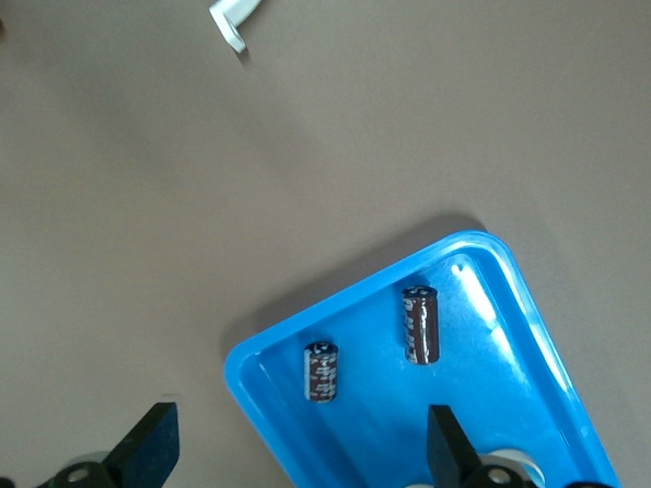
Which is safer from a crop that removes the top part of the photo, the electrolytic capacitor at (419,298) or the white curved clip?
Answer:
the electrolytic capacitor
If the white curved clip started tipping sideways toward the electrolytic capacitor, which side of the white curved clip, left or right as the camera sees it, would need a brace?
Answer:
right
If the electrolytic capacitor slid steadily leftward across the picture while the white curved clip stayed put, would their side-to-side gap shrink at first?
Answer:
yes
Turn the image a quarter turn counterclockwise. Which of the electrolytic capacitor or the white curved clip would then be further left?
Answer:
the white curved clip
